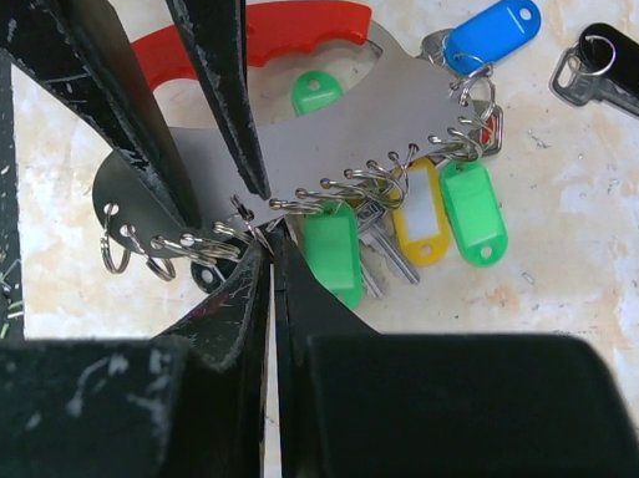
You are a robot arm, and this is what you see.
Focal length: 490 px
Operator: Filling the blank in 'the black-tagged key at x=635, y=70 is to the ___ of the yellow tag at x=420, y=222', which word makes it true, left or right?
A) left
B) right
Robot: B) right
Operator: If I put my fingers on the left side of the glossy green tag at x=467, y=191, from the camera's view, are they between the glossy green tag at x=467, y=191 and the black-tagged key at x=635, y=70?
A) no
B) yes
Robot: A) no
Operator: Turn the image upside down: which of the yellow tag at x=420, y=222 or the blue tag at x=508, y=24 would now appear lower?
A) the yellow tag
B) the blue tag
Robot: B) the blue tag
